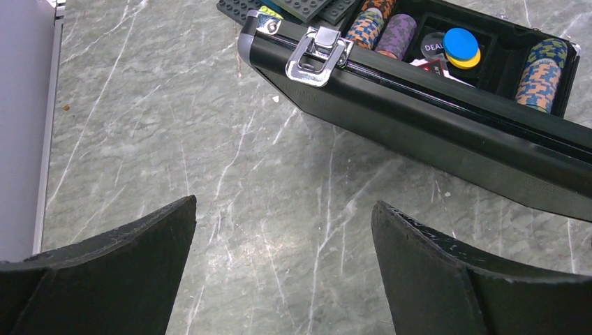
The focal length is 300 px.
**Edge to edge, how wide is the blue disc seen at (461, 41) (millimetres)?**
About 51 millimetres, judging by the image.

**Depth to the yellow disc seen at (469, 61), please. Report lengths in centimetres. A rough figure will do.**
Depth: 41 centimetres.

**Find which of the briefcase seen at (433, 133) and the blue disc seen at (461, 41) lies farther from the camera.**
The blue disc, it's more distant.

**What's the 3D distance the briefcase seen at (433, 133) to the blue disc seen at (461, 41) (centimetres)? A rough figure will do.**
About 32 centimetres apart.

